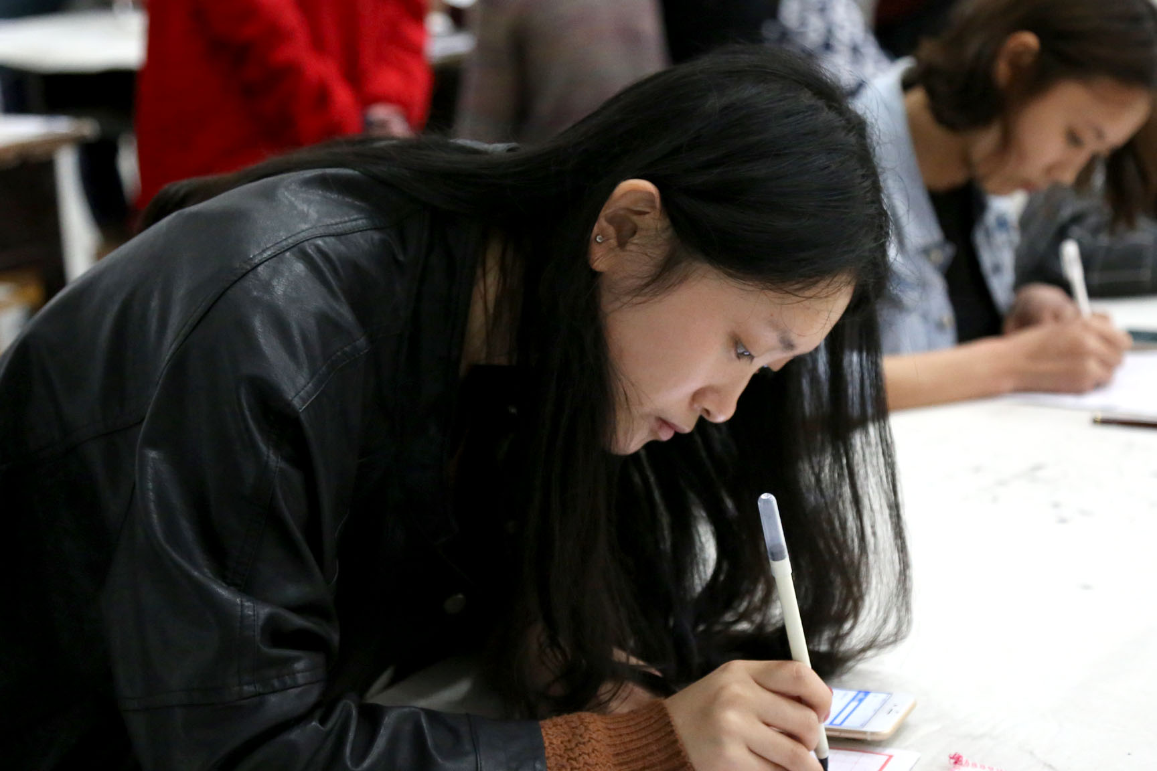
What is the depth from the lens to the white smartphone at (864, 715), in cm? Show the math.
Edges: (831, 707), (909, 713)
Physical span parallel to the image plane ≈ 5.8 cm
Span in pixels = √((909 − 831)² + (713 − 707)²) = 78 px
Focal length ≈ 1350 px
Depth = focal length × physical span ÷ span in pixels = 1350 × 5.8 ÷ 78 = 100.4 cm
